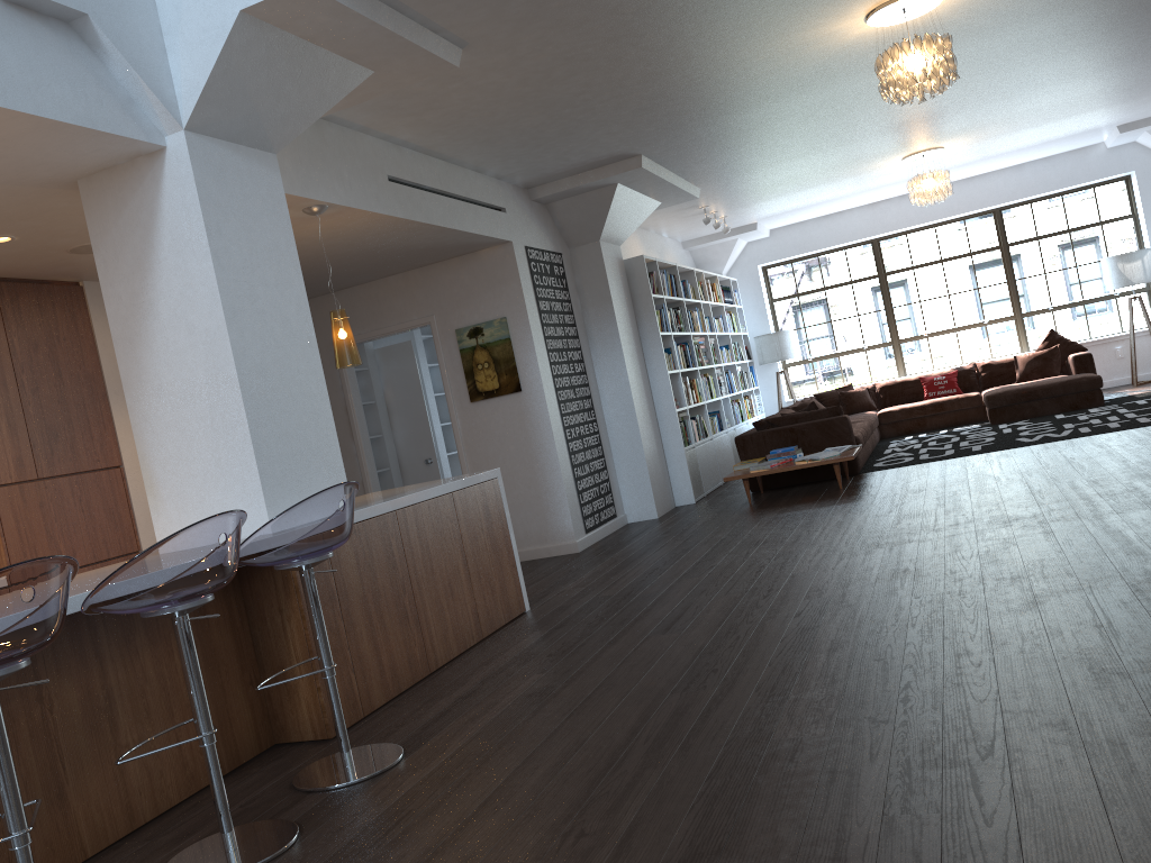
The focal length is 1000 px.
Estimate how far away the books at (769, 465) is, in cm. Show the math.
Opposite edges: (750, 468), (794, 459)
Actual span ≈ 38.6 cm
Apparent span = √((794 - 750)² + (468 - 459)²) = 45 px
Depth = focal length × actual span / apparent span = 1000 × 38.6 / 45 = 857.8 cm
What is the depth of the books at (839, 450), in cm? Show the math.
Opposite edges: (827, 452), (857, 445)
Actual span ≈ 27.8 cm
Apparent span = √((857 - 827)² + (452 - 445)²) = 31 px
Depth = focal length × actual span / apparent span = 1000 × 27.8 / 31 = 896.8 cm
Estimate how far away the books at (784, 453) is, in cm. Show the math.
Opposite edges: (766, 456), (803, 452)
Actual span ≈ 33.4 cm
Apparent span = √((803 - 766)² + (456 - 452)²) = 37 px
Depth = focal length × actual span / apparent span = 1000 × 33.4 / 37 = 902.7 cm
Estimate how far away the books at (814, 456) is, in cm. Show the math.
Opposite edges: (796, 462), (839, 450)
Actual span ≈ 38.4 cm
Apparent span = √((839 - 796)² + (462 - 450)²) = 45 px
Depth = focal length × actual span / apparent span = 1000 × 38.4 / 45 = 853.3 cm
